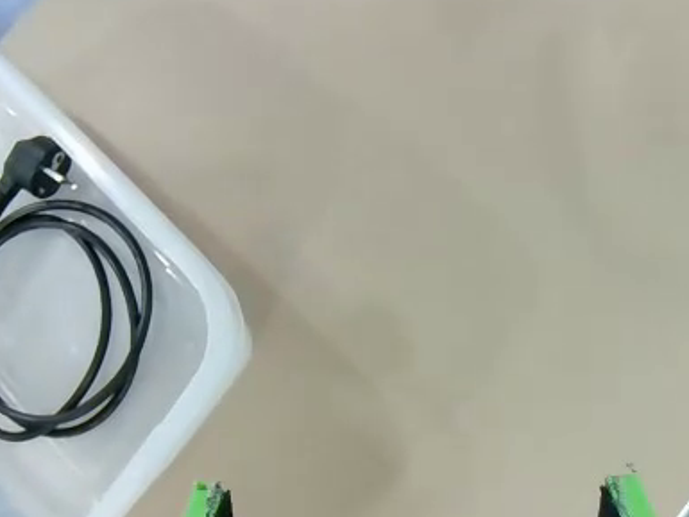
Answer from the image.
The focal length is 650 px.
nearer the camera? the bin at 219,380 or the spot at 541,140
The bin at 219,380
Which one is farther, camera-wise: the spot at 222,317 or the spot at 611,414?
The spot at 611,414
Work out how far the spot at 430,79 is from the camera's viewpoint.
40.3 centimetres
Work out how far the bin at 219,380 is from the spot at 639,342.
24.4 centimetres
